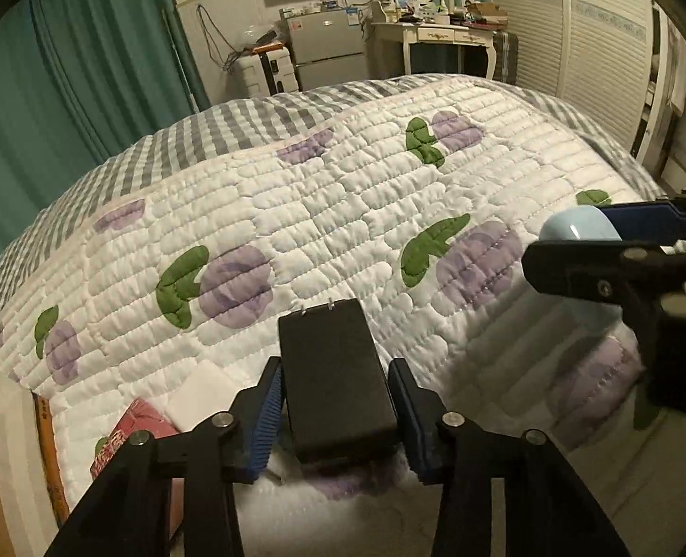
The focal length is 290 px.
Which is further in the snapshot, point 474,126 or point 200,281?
point 474,126

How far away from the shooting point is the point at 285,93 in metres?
0.295

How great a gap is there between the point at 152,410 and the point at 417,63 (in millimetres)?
2221

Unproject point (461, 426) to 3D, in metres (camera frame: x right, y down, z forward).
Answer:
(0.034, 0.042, 0.070)

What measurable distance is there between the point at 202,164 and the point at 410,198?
0.144 meters

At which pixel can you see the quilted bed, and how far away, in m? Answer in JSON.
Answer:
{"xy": [347, 204], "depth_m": 0.177}

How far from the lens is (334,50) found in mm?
1220

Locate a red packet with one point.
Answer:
(131,430)

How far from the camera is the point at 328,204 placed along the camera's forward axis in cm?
17.8

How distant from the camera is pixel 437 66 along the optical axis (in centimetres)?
162.6

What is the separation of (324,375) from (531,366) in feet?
0.288

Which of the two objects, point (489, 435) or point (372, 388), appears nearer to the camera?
point (489, 435)

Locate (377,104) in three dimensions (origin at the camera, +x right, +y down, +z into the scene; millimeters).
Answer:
(29, -140, 202)

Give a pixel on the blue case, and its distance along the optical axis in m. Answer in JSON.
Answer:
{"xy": [578, 223], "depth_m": 0.077}

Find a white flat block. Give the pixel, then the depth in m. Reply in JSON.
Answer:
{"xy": [202, 393], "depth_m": 0.119}

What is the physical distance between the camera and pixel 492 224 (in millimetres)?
138

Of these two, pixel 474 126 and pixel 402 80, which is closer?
pixel 474 126

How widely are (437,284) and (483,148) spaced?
12.0cm

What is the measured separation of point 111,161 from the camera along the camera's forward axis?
0.838 feet

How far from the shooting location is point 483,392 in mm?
115

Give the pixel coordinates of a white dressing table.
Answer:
(441, 36)

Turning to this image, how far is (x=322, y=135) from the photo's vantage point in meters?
0.196

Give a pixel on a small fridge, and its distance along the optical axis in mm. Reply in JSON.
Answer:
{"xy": [327, 49], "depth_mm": 1202}
